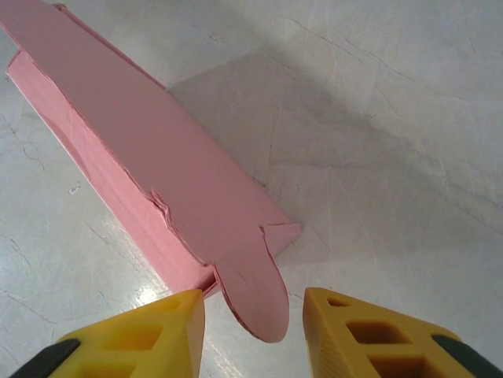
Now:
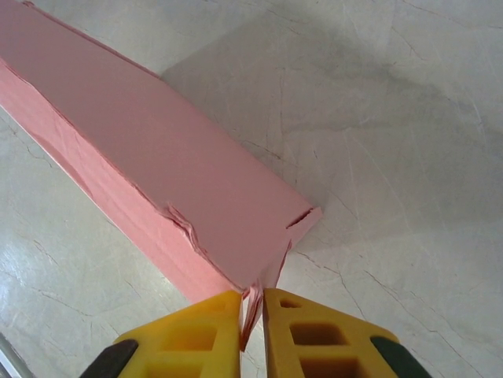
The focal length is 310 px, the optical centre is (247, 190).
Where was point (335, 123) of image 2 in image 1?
[319, 161]
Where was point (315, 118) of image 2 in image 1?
[301, 154]
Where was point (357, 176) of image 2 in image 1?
[333, 211]
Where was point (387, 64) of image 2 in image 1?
[369, 115]
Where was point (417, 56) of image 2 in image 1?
[394, 112]
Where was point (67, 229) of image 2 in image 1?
[47, 231]
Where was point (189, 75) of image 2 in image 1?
[190, 102]
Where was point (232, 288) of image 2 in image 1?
moved
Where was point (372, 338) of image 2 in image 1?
on the gripper
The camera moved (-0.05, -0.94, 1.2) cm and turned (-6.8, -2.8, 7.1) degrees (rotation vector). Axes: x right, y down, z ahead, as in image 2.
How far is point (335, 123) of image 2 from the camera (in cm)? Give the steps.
Match in image 1: (319, 161)
Lens distortion: small
With the camera's turn undone = (319, 161) rotated by (6.8, 2.8, -7.1) degrees = (330, 113)
Parallax in y = 113 - 123 = -10 px
Pixels from centre = 113 - 190 = -77 px
Depth = (focal length * move down - pixels from centre * move ahead) / parallax = (310 * (-0.94) - (-77) * 1.2) / (-10) = (-291.4 - (-92.4)) / (-10) = -199 / (-10) = 19.9 cm
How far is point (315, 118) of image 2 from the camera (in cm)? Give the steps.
Match in image 1: (301, 154)
Lens distortion: small
With the camera's turn undone = (301, 154) rotated by (6.8, 2.8, -7.1) degrees = (311, 108)
Parallax in y = 108 - 118 = -10 px
Pixels from centre = 108 - 190 = -82 px
Depth = (focal length * move down - pixels from centre * move ahead) / parallax = (310 * (-0.94) - (-82) * 1.2) / (-10) = (-291.4 - (-98.4)) / (-10) = -193 / (-10) = 19.3 cm
